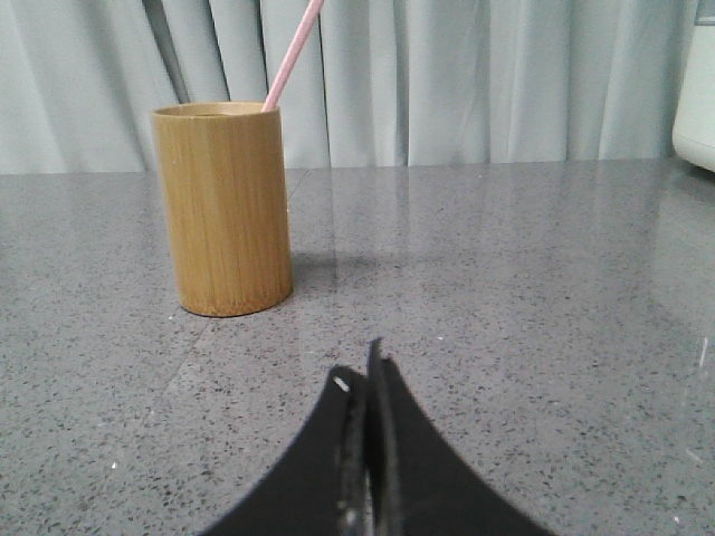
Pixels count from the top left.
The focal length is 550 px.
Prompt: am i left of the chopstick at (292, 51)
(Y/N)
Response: N

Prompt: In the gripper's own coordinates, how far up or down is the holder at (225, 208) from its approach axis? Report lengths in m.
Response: 0.021 m down

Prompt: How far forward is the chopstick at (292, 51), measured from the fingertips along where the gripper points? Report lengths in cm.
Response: roughly 26.3 cm

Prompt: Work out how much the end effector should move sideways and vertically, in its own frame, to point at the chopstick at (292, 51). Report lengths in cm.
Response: 4.3 cm to the left, 6.9 cm up

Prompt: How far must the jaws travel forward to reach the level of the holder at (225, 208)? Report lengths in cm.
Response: roughly 22.9 cm

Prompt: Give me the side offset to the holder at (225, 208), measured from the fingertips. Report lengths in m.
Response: 0.084 m to the left

